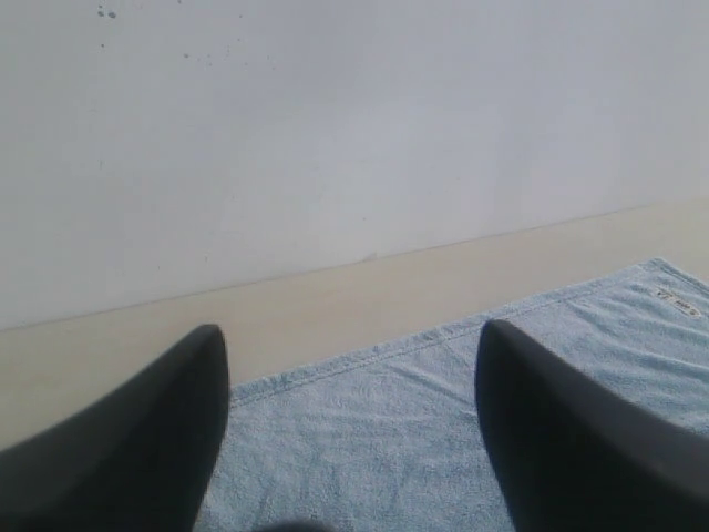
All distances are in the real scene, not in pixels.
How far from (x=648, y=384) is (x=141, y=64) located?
1.949 ft

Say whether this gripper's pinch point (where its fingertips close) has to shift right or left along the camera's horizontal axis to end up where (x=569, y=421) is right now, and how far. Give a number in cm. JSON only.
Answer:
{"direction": "right", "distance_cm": 2.9}

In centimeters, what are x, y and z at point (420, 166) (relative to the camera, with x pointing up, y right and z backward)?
(9.9, 9.0, -73.0)

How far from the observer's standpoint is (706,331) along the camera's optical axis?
633 mm

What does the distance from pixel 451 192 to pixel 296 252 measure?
0.24 meters

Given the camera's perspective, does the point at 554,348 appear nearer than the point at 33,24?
No

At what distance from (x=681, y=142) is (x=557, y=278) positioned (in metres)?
0.39

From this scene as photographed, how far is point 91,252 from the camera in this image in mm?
611

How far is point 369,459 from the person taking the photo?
469mm

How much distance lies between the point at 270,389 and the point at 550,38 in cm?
54.7

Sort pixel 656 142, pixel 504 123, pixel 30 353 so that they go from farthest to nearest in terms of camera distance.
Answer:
pixel 656 142 → pixel 504 123 → pixel 30 353

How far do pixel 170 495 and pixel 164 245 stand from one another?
0.59 metres

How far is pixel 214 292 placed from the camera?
2.272 feet

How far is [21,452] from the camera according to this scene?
67 mm

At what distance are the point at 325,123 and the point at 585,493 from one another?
1.964 ft

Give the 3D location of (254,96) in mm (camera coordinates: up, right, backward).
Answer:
(156, -107, -594)

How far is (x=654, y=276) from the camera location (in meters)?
0.74

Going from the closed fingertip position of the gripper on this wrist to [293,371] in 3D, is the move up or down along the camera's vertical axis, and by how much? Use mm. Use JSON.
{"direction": "down", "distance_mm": 103}

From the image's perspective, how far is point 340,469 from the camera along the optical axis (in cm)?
46.0

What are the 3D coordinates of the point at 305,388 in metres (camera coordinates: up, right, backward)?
(-0.147, -0.048, -0.541)

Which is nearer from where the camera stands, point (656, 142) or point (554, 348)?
point (554, 348)

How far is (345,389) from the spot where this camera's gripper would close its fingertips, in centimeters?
43.8

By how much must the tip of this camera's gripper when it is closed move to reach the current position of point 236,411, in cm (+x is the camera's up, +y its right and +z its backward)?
(-12.8, -11.1, -39.2)

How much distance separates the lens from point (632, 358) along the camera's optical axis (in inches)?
23.13

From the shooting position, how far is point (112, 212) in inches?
23.49

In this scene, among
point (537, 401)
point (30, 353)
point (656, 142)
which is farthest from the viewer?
point (656, 142)

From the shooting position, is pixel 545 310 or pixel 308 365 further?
pixel 545 310
